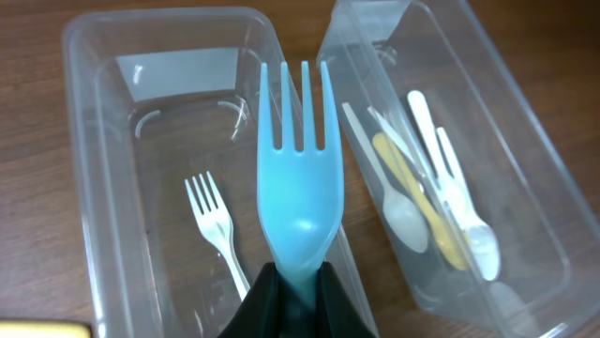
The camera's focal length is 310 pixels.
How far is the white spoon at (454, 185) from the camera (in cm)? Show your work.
Actual size ~ 21.3 cm
Endpoints: (409, 93), (498, 274)
Apparent size = sqrt((498 - 409)**2 + (274 - 93)**2) = 202 px
Distance = focal length * actual size / apparent size = 310 * 21.3 / 202 = 32.7 cm
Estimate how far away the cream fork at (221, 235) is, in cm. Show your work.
Actual size ~ 2.1 cm
Endpoints: (208, 242), (232, 231)
Apparent size = sqrt((232 - 208)**2 + (242 - 231)**2) = 26 px
Distance = focal length * actual size / apparent size = 310 * 2.1 / 26 = 25.0 cm
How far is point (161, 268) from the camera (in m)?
0.239
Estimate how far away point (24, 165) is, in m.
0.238
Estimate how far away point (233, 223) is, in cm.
26.4
